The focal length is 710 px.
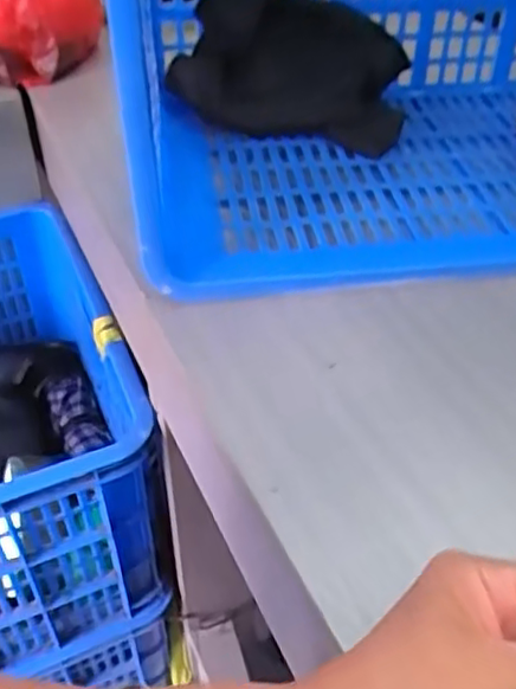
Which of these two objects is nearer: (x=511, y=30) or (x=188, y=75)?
(x=188, y=75)

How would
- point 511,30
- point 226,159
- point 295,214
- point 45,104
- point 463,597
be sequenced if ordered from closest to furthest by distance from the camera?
point 463,597
point 295,214
point 226,159
point 511,30
point 45,104

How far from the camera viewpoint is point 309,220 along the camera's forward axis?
23.44 inches

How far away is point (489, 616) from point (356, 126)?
51.3 centimetres

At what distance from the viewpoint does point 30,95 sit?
79.9cm

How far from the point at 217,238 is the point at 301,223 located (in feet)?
0.24

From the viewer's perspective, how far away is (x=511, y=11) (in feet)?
2.38

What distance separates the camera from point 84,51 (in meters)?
0.84

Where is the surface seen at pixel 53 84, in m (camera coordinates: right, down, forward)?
(-0.234, -0.298, 0.803)

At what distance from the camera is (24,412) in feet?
2.97

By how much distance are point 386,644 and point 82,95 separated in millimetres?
744

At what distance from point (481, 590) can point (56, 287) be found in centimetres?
73.9

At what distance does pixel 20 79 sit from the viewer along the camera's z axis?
786 millimetres

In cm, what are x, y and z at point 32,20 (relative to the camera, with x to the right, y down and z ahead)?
(-24.0, -34.5, 74.1)

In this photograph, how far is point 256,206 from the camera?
0.61 metres

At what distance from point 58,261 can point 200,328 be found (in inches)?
15.87

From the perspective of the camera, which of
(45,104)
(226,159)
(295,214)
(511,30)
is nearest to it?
(295,214)

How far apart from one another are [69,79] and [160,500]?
1.616 ft

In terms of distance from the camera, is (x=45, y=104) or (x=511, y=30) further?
(x=45, y=104)

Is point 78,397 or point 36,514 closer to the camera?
point 36,514

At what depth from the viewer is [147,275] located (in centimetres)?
52.4

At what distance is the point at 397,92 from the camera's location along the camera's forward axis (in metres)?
0.75

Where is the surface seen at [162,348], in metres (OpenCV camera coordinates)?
(-0.077, 0.003, 0.582)
